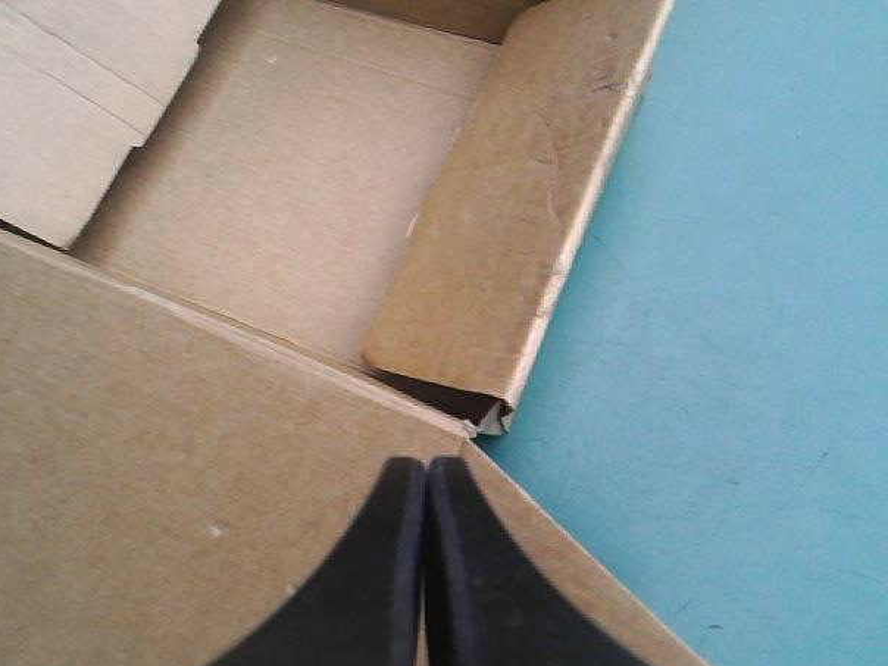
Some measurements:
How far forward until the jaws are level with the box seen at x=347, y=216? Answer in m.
0.248 metres
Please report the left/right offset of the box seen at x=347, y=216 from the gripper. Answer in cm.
Left: 3.6 centimetres
